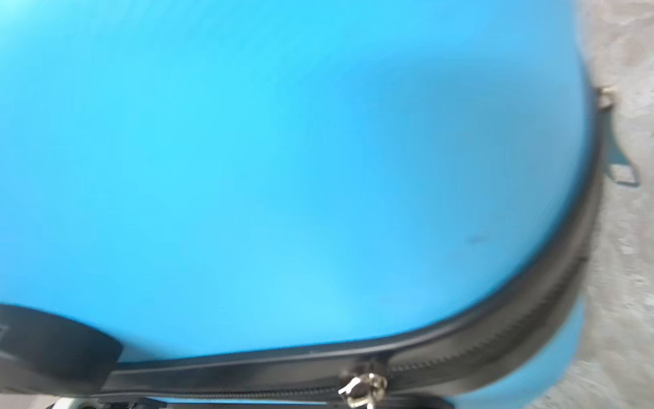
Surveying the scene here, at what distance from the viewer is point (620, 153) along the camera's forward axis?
17.6 cm

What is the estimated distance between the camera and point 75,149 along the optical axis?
5.6 centimetres

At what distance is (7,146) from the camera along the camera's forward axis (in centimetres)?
5.7

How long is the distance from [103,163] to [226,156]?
0.065 feet

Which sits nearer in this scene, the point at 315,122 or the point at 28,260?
the point at 315,122

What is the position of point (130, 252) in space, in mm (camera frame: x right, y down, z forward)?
(-35, 8, 63)

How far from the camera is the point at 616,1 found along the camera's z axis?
0.780 ft

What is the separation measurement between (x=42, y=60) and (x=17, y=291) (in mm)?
49

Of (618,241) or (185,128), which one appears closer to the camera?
(185,128)

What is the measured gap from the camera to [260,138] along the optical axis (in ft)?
0.162

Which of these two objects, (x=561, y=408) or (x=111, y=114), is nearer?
(x=111, y=114)

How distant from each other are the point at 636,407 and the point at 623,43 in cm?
21.3

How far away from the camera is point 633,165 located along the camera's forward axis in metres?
0.168

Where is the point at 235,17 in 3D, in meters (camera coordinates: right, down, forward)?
(-0.011, -0.021, 0.044)

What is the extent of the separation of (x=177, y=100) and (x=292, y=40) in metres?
0.017

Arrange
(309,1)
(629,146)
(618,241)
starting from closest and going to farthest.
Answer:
1. (309,1)
2. (618,241)
3. (629,146)

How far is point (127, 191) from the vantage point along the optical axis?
0.057m

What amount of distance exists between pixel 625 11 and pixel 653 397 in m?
0.241

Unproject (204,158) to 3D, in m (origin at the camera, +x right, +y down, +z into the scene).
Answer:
(-0.017, -0.006, 0.052)

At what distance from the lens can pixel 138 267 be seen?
0.066 meters

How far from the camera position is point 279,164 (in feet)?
0.165

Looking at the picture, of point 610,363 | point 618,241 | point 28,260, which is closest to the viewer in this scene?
point 28,260
